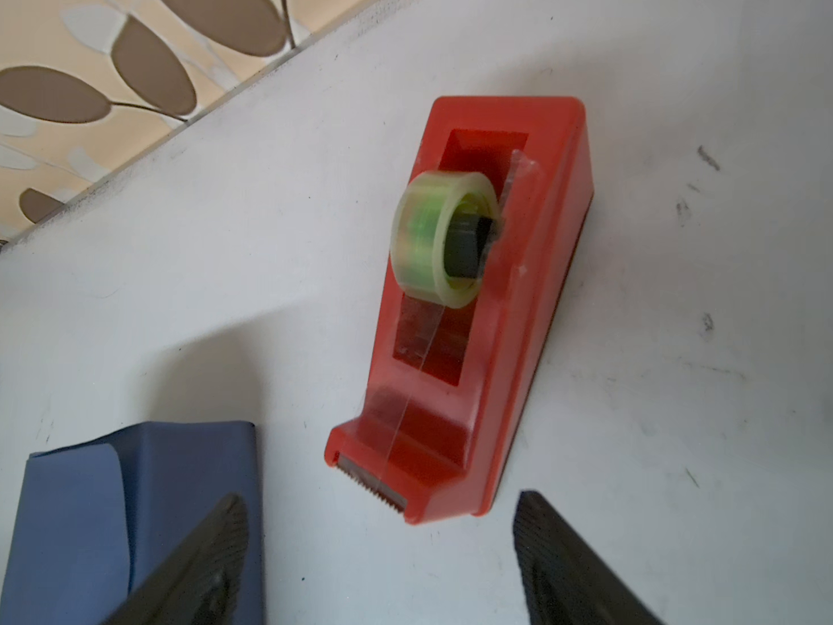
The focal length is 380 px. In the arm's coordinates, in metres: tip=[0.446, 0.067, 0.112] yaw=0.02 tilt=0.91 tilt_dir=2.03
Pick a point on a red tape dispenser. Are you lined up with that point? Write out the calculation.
Red tape dispenser: pixel (531, 293)
Where the gripper would land if lowered vertically: (428, 495)
Offset right in the image: about 0.037 m
Offset up in the image: about 0.062 m
Image right, in the arm's axes = (cos(yaw), sin(yaw)) = (cos(0.02), sin(0.02)) = (1.000, 0.020)
Image up, in the arm's axes = (-sin(yaw), cos(yaw)) = (-0.020, 1.000)
Move = offset right * image right + offset up * image up = 0.037 * (1.000, 0.020) + 0.062 * (-0.020, 1.000) = (0.036, 0.063) m
Goal = tip + move = (0.446, 0.067) + (0.036, 0.063) = (0.482, 0.130) m
Length of the move = sqrt(0.036^2 + 0.063^2) = 0.073 m
Lined up (within 0.02 m)? 0.073 >= 0.02, so no
